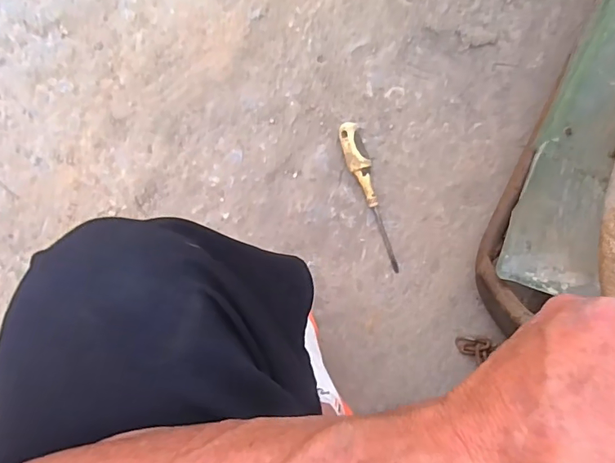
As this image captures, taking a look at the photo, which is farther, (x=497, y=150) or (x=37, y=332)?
(x=497, y=150)

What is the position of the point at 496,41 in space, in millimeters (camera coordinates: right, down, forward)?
(272, -271, 650)

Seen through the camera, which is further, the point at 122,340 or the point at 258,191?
the point at 258,191

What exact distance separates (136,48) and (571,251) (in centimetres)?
62.8

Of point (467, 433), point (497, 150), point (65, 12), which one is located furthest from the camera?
point (65, 12)

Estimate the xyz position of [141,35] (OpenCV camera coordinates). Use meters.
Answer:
(-0.221, -0.269, 0.706)

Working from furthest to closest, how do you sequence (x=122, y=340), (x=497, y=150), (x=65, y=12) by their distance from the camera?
(x=65, y=12), (x=497, y=150), (x=122, y=340)

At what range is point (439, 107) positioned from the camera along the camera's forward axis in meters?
0.660

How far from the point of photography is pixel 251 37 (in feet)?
2.263

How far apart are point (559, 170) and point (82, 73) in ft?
2.136

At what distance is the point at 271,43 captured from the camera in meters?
0.691

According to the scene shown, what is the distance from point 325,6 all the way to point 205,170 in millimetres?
289

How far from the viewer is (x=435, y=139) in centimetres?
65.8

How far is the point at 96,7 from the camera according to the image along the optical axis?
0.714m

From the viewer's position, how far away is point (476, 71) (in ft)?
2.153

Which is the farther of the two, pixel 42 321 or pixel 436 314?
pixel 436 314

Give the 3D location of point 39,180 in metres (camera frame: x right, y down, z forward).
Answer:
(-0.364, -0.070, 0.728)

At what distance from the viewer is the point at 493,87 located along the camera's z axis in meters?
0.655

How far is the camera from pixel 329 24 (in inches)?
26.99

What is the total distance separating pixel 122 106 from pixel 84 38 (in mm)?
108

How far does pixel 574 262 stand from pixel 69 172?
67.0 centimetres

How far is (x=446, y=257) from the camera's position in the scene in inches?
25.87

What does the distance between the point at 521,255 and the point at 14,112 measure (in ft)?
2.309
